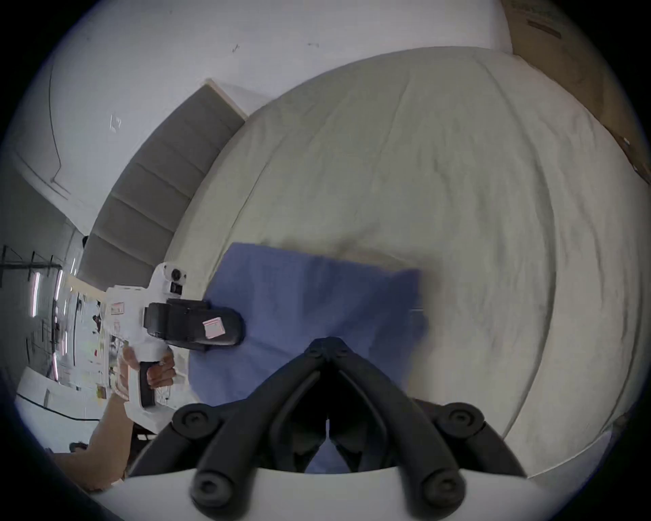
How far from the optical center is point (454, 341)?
124mm

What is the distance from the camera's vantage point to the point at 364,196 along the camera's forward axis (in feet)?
0.73

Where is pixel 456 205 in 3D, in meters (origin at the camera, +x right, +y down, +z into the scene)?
(0.132, -0.056, 0.161)

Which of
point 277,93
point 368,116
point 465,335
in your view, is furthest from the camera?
point 277,93

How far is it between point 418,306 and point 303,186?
238mm

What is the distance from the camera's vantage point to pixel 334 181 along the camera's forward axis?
0.843 ft

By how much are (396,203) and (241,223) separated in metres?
0.28

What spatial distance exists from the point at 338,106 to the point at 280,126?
0.20 m

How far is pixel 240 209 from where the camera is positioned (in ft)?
1.21

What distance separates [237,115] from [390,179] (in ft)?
3.71

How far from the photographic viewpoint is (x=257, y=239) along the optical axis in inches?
11.56

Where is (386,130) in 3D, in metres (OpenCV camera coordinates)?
(0.097, -0.205, 0.249)

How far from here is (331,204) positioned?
243mm

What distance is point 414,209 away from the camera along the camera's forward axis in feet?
0.60

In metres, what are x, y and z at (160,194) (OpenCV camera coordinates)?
(-0.671, -0.272, 0.566)

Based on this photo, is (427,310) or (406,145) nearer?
(427,310)

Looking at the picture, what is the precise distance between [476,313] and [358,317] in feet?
0.33

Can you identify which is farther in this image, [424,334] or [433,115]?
[433,115]

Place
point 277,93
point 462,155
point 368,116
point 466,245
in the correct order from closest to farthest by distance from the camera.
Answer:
point 466,245, point 462,155, point 368,116, point 277,93

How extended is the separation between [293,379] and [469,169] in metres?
0.25

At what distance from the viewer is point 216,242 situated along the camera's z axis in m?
0.37

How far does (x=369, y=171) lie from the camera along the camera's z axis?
23.3 centimetres

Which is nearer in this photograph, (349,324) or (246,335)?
(349,324)
